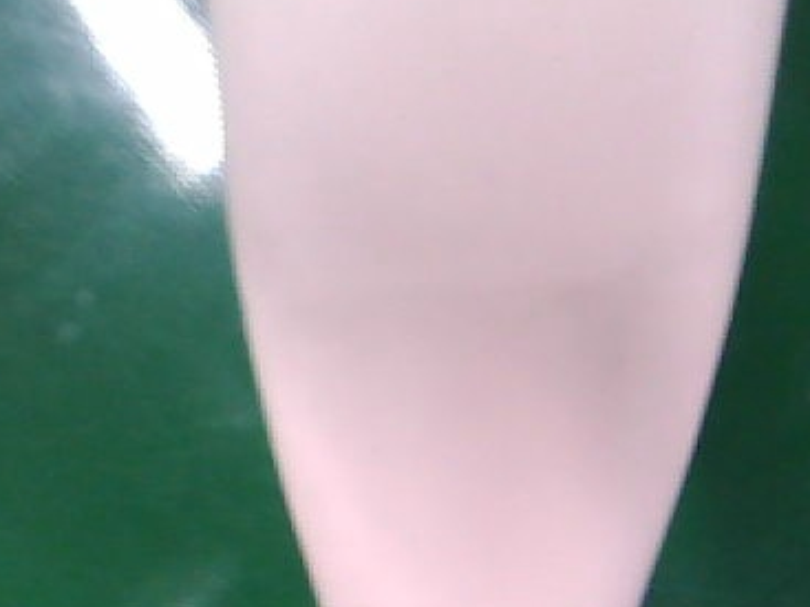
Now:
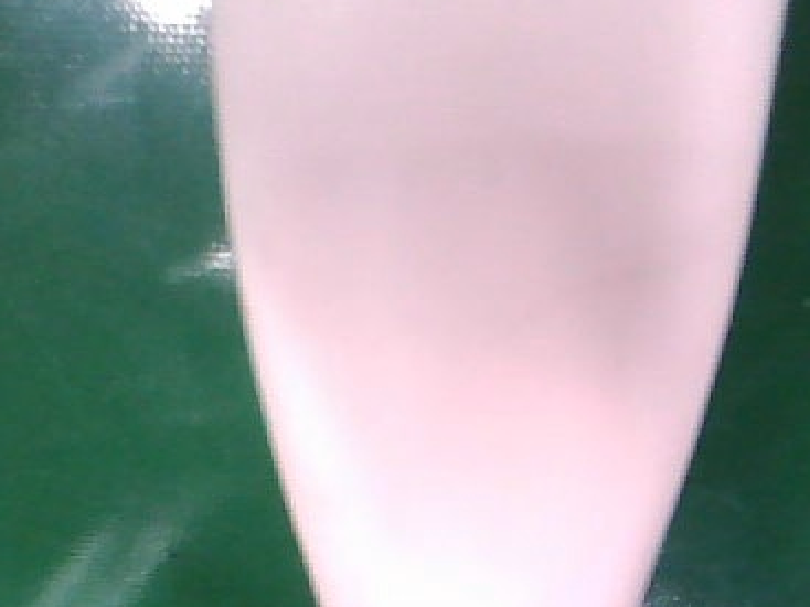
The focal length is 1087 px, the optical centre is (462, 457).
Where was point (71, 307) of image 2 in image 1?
[144, 344]
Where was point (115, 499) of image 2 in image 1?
[174, 500]
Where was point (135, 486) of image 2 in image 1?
[191, 488]
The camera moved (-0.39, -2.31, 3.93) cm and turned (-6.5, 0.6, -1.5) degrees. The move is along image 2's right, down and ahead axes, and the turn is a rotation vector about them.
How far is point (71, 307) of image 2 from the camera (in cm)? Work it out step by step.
Match in image 1: (144, 344)
Lens distortion: small
Corrected for the turn = (144, 344) rotated by (6.5, -0.6, 1.5) degrees = (130, 208)
Shift in y = 208 - 307 = -99 px
Pixels from centre = 208 - 457 = -249 px
Depth = (focal length · move down - pixels from centre · move ahead) / shift = (1087 · (-2.31) - (-249) · 3.93) / (-99) = (-2510.97 - (-978.57)) / (-99) = -1532.4 / (-99) = 15.5 cm
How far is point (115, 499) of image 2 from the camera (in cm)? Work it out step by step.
Match in image 1: (174, 500)
Lens distortion: small
Corrected for the turn = (174, 500) rotated by (6.5, -0.6, 1.5) degrees = (162, 369)
Shift in y = 369 - 499 = -130 px
Pixels from centre = 369 - 457 = -88 px
Depth = (focal length · move down - pixels from centre · move ahead) / shift = (1087 · (-2.31) - (-88) · 3.93) / (-130) = (-2510.97 - (-345.84)) / (-130) = -2165.13 / (-130) = 16.7 cm
